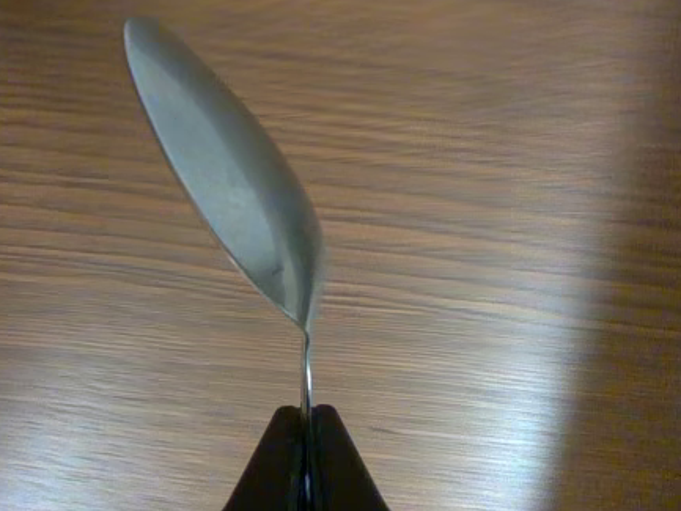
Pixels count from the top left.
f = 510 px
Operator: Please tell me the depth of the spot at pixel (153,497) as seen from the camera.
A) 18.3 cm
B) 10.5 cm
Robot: A
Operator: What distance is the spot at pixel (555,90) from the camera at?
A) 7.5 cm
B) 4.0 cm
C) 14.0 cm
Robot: C
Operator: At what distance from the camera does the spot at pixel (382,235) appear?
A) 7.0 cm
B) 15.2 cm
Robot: B
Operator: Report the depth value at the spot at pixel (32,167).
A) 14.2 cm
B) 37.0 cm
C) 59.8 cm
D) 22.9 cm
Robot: A
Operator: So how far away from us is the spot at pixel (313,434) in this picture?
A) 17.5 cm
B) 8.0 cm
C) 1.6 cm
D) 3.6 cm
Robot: B
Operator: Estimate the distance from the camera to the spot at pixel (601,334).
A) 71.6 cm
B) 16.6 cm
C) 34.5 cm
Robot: B
